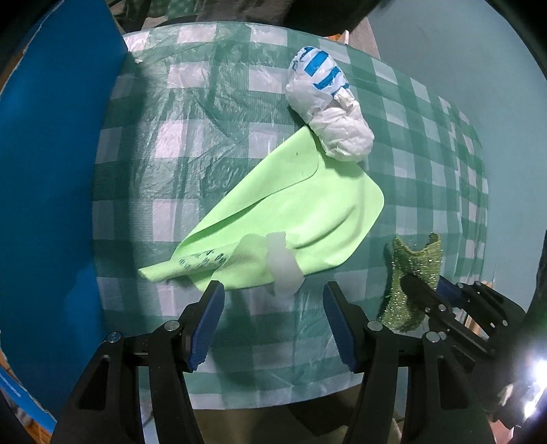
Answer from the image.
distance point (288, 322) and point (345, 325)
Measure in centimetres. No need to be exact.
9 cm
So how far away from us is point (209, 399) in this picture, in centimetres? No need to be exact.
15 cm
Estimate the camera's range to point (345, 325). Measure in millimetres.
79 mm
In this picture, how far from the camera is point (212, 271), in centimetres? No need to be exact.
14 cm
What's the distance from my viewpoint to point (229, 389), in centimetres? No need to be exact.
15 cm
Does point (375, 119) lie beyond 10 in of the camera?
Nope
